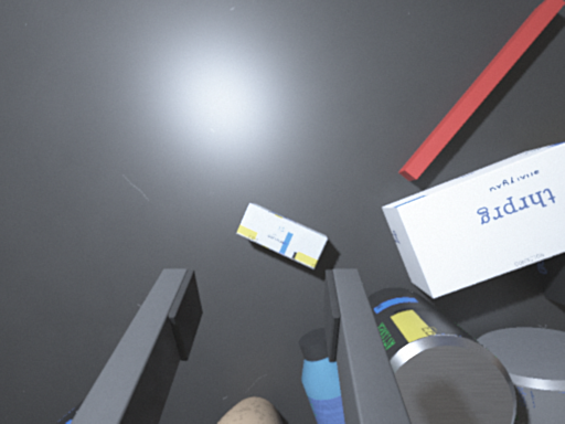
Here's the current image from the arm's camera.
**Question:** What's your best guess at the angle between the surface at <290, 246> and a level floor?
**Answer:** 0 degrees

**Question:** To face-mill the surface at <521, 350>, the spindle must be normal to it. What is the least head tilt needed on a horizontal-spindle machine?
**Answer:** 0 degrees

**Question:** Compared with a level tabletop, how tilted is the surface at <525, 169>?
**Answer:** 0 degrees

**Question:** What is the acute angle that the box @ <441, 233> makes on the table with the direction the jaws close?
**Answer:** 21 degrees

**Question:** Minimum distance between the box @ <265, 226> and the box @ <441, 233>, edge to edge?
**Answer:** 0.055 m

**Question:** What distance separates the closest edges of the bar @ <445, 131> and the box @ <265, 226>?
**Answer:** 0.085 m

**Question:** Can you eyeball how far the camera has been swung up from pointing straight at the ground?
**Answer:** 5 degrees

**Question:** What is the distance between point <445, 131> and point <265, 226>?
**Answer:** 0.165 m

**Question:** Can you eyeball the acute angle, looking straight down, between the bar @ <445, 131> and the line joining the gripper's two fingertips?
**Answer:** 50 degrees

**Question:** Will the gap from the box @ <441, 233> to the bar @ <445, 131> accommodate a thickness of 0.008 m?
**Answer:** yes

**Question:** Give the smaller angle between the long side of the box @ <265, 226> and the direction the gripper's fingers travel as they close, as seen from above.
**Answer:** 24 degrees

